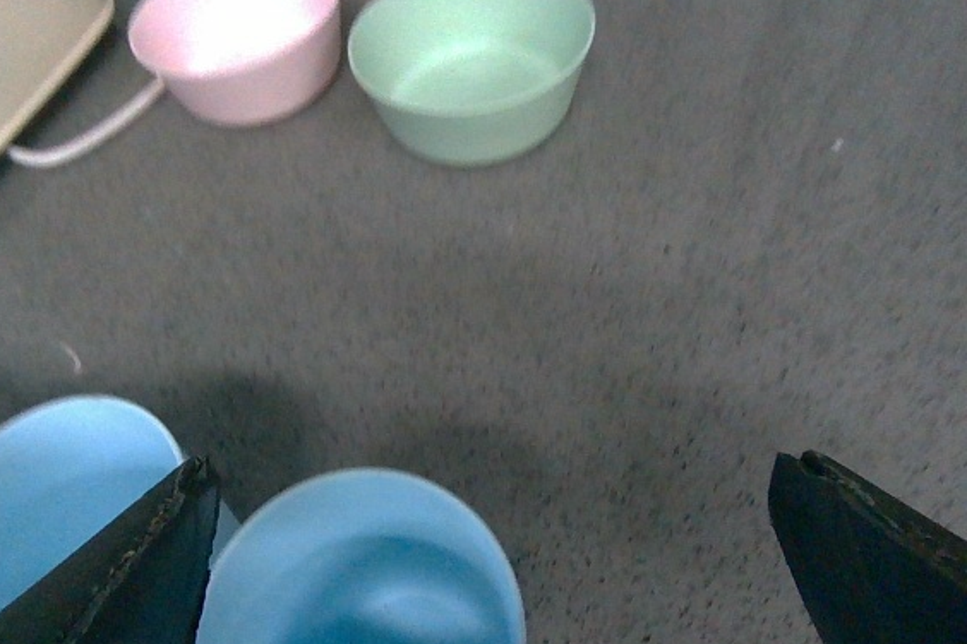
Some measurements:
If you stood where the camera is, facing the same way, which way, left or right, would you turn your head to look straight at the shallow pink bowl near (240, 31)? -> left
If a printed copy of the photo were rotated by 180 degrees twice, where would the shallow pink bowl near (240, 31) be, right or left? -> left
